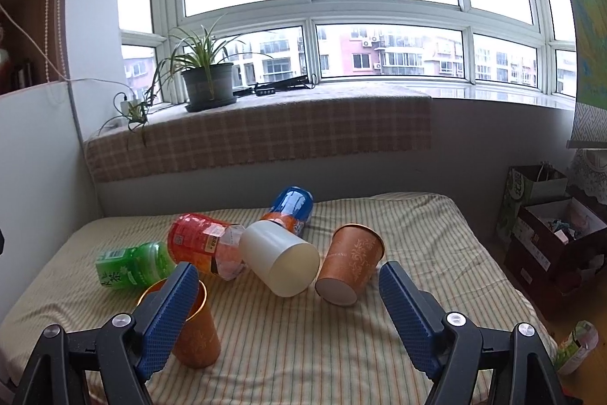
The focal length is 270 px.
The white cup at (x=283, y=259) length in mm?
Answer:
Approx. 106mm.
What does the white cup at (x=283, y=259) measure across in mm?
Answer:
Approx. 65mm.
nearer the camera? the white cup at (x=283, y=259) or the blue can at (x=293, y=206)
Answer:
The white cup.
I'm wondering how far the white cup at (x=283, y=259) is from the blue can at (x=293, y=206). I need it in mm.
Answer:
Approx. 138mm.
